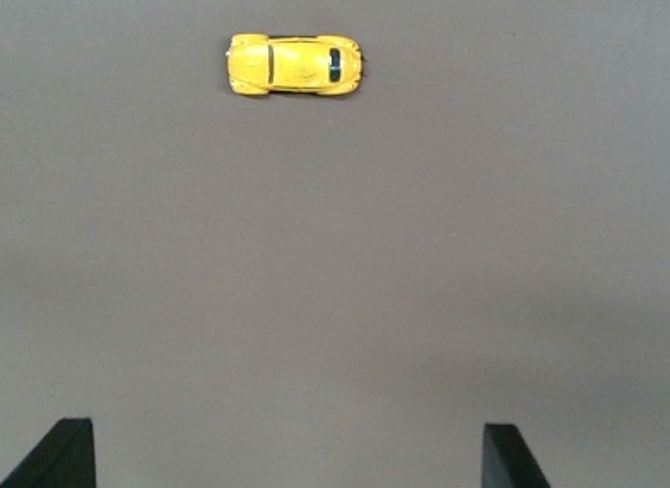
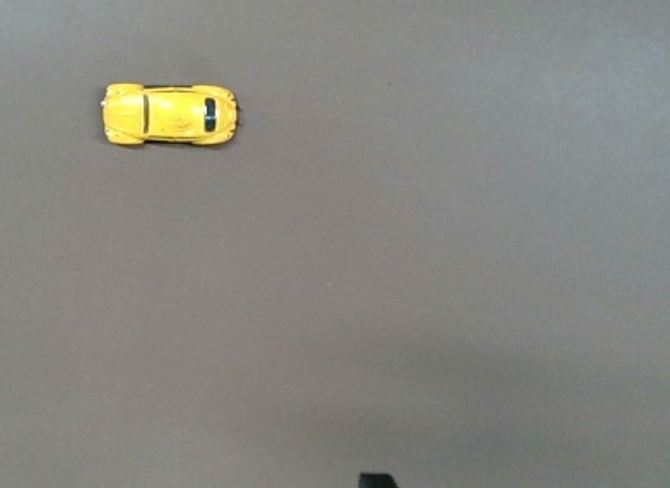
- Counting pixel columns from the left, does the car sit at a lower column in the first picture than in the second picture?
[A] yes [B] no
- [B]
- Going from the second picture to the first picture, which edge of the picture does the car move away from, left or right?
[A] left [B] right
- [A]
